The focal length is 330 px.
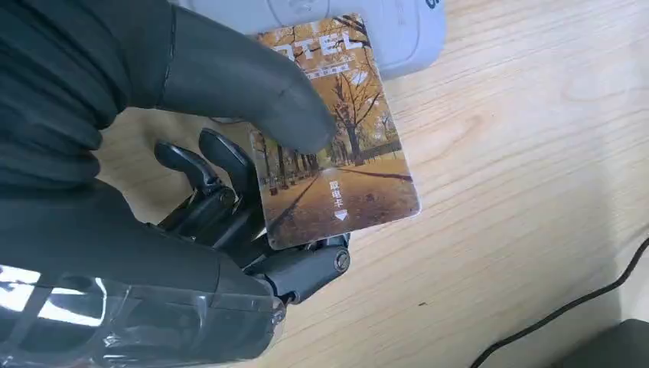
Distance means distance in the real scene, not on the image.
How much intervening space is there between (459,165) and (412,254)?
64 mm

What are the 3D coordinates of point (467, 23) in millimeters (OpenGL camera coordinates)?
(79, 91, -183)

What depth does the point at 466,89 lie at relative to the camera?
19.4 cm

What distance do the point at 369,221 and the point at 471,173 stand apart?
0.12 metres

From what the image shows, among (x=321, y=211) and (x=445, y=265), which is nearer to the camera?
(x=321, y=211)

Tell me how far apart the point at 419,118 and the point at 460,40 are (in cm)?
4.9

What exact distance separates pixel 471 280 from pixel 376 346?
8.2cm

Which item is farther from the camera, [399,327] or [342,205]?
[399,327]

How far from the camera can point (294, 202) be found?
4.72 inches

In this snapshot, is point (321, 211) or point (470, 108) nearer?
point (321, 211)

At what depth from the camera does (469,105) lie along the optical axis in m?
0.20

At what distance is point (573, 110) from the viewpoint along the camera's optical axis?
0.22 metres

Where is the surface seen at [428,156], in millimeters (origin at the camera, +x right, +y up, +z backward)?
(62, 18, -198)

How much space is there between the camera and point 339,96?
0.13 meters

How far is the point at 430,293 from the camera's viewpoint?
227mm

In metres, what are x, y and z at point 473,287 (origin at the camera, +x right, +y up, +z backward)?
(0.107, -0.073, -0.238)

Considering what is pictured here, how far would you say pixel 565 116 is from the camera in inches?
8.75

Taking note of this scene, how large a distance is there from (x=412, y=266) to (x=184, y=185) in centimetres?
14.8

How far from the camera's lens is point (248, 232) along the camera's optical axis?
0.14 metres

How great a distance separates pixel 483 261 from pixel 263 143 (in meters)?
0.19

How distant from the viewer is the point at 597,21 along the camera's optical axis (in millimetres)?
209
